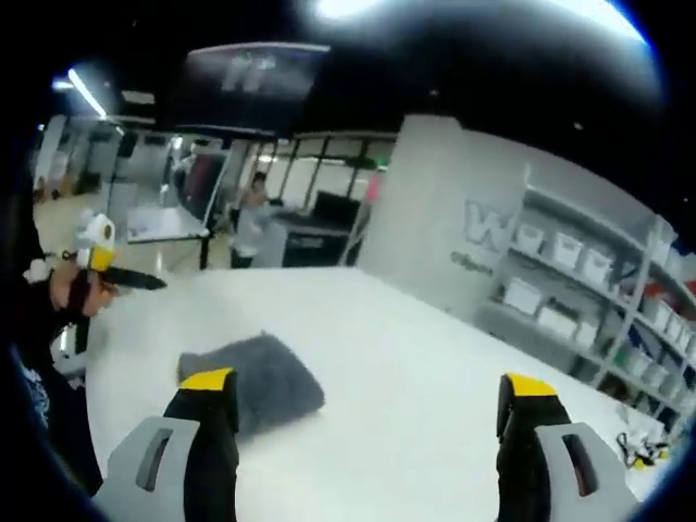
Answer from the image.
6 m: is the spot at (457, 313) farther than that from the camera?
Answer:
no
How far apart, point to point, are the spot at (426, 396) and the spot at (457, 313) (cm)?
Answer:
Approximately 251.8 cm.
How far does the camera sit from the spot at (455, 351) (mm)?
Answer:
Its depth is about 681 mm.
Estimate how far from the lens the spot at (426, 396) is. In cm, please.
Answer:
Maybe 44.1 cm.
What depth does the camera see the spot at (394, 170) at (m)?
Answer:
Estimated at 3.123 m.
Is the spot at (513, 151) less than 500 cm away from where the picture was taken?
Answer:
yes
